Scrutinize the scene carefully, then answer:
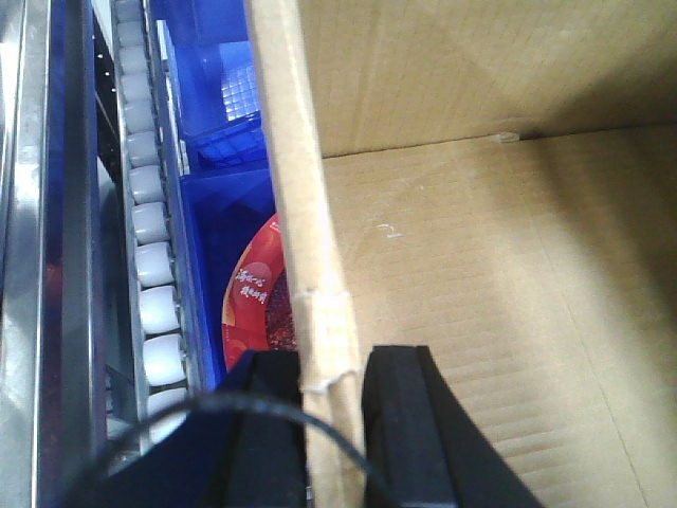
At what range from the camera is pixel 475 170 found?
336 millimetres

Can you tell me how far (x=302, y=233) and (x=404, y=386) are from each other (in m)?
0.03

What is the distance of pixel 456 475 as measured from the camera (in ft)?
0.24

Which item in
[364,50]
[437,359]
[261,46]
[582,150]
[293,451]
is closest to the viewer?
[293,451]

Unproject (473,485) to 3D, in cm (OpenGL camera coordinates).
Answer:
(2.0, -3.4, -7.1)

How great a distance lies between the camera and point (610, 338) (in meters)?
0.30

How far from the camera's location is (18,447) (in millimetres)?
292

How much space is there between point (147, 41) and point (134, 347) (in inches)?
10.94

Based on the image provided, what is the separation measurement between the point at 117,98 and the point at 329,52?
27.0cm

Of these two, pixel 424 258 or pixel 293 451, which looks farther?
pixel 424 258

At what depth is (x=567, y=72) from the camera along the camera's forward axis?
288 millimetres

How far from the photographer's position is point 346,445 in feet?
0.28

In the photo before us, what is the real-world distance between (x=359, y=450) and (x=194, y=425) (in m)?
0.03

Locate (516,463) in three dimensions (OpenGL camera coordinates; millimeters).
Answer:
(101, -120, -275)

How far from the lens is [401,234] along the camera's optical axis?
0.32 metres

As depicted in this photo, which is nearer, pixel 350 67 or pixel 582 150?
pixel 350 67

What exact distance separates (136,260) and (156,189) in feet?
0.18

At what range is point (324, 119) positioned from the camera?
0.29m

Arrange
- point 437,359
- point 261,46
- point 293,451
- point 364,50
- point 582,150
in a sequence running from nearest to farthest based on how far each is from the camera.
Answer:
point 293,451
point 261,46
point 364,50
point 437,359
point 582,150

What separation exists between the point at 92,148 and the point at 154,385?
0.21m

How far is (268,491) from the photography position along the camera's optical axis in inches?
2.85

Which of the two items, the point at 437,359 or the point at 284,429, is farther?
the point at 437,359

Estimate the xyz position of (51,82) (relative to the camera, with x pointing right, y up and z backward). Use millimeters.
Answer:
(-237, 132, -456)
